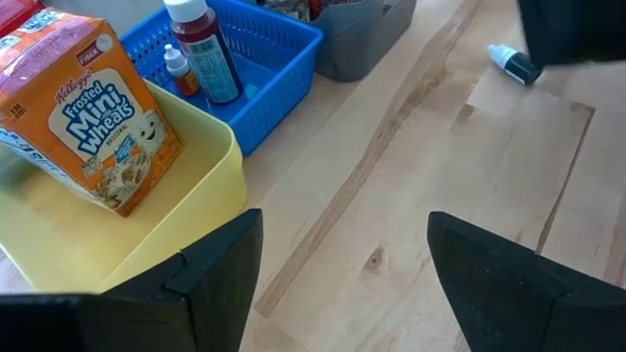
Look at the red-capped bottle: is the orange cereal box at [65, 104] to its left or its right in the photo?
Answer: left
Horizontally in the frame, is the blue basket at [273, 42] to the right or left of the hand?
Answer: left
To be horizontally centred in the wrist-camera photo, does the yellow tray at [76, 247] need to move right or left?
Answer: right
Which way does the orange cereal box at [65, 104] need to move relative to the camera to reach the blue basket at [273, 42], farther or closer?
Answer: farther
